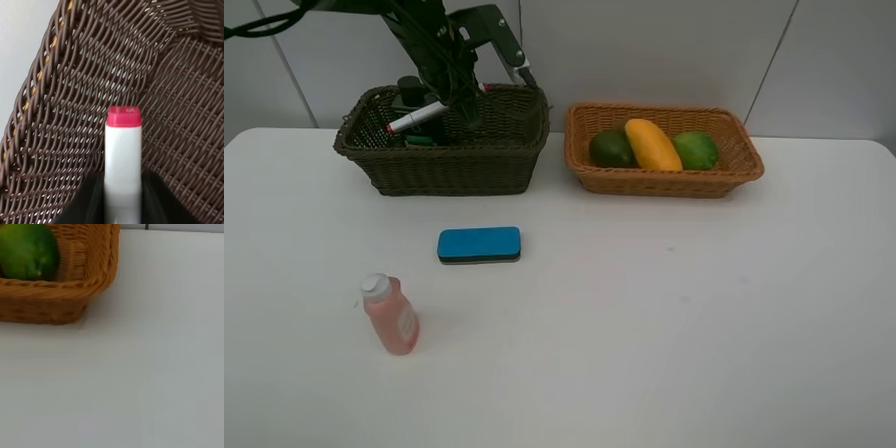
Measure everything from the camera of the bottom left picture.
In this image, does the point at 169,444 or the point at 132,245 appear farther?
the point at 132,245

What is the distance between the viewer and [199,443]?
17.61 inches

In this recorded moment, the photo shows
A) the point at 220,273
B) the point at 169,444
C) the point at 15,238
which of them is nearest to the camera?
the point at 169,444

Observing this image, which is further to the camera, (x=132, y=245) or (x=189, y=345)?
(x=132, y=245)

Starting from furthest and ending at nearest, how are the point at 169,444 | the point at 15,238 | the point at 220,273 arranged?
the point at 220,273 → the point at 15,238 → the point at 169,444

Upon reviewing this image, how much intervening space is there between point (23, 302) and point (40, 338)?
0.144 ft

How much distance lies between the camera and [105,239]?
21.39 inches

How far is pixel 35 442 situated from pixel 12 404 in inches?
1.78

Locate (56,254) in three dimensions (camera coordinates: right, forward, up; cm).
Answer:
(-5.5, 54.7, 8.0)

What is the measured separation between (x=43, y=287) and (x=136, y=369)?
0.11 m

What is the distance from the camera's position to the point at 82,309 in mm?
526

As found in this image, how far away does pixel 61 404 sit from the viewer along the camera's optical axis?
469 millimetres

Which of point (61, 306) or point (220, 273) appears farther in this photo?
point (220, 273)

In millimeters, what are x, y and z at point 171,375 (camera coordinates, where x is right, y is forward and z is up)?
(54, 502, -36)

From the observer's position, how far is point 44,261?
53.0 centimetres

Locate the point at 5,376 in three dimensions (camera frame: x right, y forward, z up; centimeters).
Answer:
(-9.5, 49.0, -3.6)

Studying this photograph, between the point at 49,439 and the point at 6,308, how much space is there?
142 mm

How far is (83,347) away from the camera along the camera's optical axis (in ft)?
1.72

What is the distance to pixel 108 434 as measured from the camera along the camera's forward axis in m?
0.45

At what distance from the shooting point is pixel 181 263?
630 millimetres

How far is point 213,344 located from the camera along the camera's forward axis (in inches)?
21.10

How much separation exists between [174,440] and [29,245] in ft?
0.75

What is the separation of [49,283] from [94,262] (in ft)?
0.26
